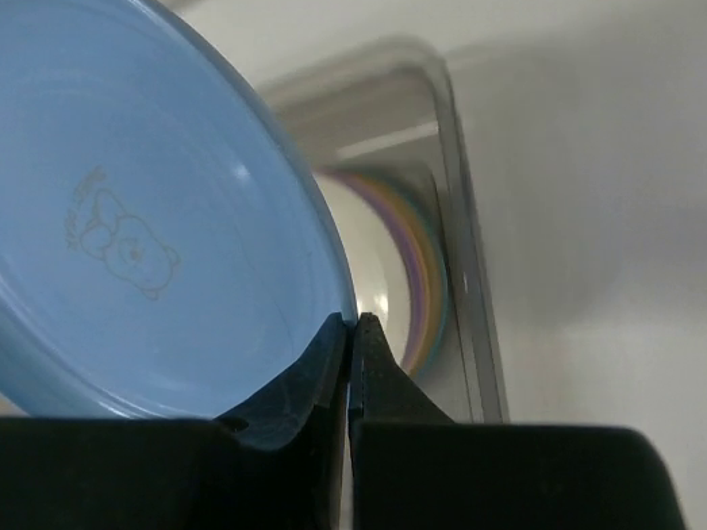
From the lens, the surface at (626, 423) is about 36.2 centimeters away.
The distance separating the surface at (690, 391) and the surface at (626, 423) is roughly 4.8 centimeters.
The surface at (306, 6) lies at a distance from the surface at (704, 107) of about 33.3 centimeters.
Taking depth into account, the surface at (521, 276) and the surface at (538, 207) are 5.3 centimeters apart.
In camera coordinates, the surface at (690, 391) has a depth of 33.9 centimeters.
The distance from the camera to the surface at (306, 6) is 47.3 centimeters.
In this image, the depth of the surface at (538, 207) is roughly 38.1 centimeters.
